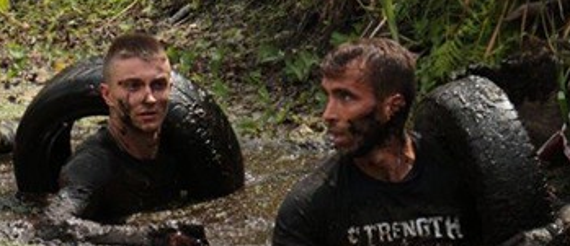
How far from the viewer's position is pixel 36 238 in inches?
256

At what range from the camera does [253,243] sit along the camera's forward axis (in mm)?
6530

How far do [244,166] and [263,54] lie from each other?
5.23 feet

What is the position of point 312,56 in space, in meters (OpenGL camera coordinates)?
(0.14, 0.35, -8.64)

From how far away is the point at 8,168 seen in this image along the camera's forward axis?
26.6 feet

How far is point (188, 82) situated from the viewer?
7.44 meters

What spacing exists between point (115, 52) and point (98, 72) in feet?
0.96

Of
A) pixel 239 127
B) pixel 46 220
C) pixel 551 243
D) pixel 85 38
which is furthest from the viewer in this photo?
pixel 85 38

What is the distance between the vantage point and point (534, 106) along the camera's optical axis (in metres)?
6.76

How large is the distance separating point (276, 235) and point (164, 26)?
464cm

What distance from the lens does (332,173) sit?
5.52 m

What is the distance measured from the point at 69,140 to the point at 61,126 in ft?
0.98

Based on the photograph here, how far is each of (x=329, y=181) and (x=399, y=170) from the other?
246 mm

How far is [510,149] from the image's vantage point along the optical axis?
5.45 metres

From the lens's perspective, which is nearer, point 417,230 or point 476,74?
point 417,230

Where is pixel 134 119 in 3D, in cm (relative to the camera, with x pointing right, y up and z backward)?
(-64, 1, -701)

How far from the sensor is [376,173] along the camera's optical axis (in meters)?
5.55

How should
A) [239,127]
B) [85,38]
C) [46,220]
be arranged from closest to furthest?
[46,220] < [239,127] < [85,38]

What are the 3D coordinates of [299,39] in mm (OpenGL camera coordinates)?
(79, 449, -8977)

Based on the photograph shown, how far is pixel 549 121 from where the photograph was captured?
22.1 ft

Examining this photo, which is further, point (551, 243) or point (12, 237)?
point (12, 237)

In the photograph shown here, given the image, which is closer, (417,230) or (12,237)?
(417,230)

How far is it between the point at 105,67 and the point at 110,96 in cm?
14
